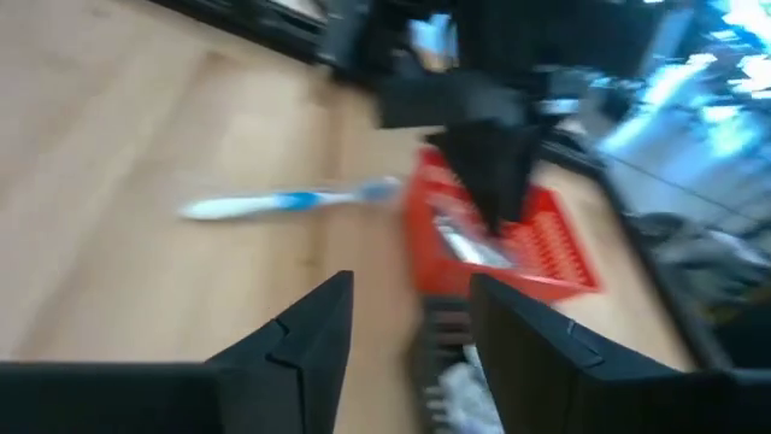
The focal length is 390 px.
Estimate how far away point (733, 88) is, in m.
3.711
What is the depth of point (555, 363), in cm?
6.4
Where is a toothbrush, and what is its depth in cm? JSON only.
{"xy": [223, 209], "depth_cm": 26.1}
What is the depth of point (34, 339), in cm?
18.1
